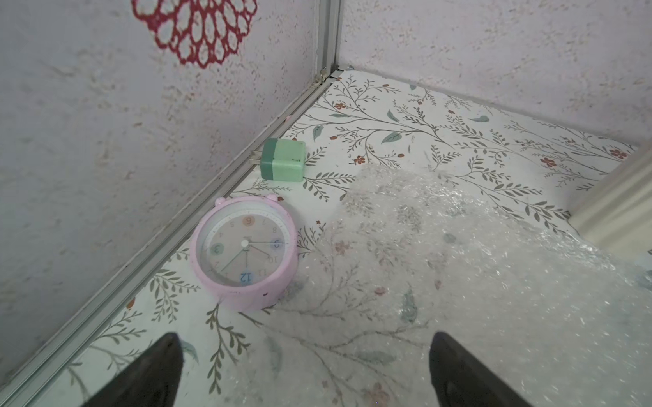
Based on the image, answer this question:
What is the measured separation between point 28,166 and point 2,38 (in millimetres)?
74

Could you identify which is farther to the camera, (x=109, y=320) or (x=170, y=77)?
(x=170, y=77)

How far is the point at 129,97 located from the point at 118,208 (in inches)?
3.73

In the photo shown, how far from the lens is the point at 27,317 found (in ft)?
0.608

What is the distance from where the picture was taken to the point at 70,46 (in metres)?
0.166

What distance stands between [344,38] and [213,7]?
10.05 inches

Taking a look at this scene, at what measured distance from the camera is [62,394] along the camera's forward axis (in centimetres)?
16.5

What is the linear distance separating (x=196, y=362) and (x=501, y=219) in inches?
11.19

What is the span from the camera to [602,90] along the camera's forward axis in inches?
14.05

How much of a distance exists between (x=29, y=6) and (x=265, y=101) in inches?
9.87

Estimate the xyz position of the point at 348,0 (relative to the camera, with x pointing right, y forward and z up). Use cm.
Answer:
(3.5, 40.6, 29.8)

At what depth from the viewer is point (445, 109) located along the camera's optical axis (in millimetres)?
374

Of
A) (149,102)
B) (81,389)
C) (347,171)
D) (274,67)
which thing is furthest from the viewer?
(274,67)

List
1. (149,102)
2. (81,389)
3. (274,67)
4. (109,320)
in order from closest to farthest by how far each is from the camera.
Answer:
(81,389)
(109,320)
(149,102)
(274,67)

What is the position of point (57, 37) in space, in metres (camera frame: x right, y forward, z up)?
(-0.177, 0.158, 0.103)

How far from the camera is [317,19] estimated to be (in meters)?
0.417

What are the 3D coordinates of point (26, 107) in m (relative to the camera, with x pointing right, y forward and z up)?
(-0.196, 0.156, 0.059)

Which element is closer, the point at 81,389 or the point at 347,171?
the point at 81,389

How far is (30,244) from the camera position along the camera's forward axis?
0.176 m

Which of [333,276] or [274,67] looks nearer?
[333,276]

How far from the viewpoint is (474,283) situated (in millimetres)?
223

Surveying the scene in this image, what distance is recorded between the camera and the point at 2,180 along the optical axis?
155mm

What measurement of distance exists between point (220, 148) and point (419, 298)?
27.3 cm
